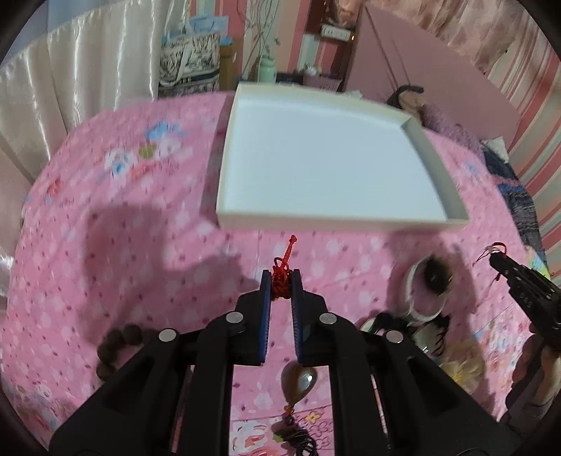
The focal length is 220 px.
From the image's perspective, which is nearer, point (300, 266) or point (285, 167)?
point (300, 266)

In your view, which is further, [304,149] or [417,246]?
[304,149]

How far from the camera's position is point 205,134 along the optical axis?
0.261 meters

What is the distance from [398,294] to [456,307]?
10.6 centimetres

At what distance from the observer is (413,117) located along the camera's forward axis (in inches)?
12.88

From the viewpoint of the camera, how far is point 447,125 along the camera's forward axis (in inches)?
29.01

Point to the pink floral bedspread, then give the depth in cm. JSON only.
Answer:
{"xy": [123, 228], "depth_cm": 18.2}

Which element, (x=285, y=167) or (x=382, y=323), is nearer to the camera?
(x=382, y=323)

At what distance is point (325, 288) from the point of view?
18.9 cm

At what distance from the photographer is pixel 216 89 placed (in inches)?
26.65

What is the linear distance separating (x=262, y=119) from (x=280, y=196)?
0.140m

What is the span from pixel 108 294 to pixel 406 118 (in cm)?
52.7

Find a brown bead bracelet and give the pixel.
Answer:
(116, 346)

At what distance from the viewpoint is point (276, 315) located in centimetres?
17.2

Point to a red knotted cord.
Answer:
[281,281]

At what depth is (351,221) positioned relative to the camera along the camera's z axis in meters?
0.197

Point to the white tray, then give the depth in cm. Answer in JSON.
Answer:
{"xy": [435, 165], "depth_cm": 28.6}

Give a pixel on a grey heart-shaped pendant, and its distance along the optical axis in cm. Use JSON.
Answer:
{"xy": [299, 381], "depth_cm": 14.1}

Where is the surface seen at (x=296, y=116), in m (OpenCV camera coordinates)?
(0.025, -0.166, 0.305)

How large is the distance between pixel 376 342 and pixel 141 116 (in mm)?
397

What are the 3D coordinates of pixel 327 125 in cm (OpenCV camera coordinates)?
(7.3, -15.3, 30.6)

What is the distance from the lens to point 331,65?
932 mm
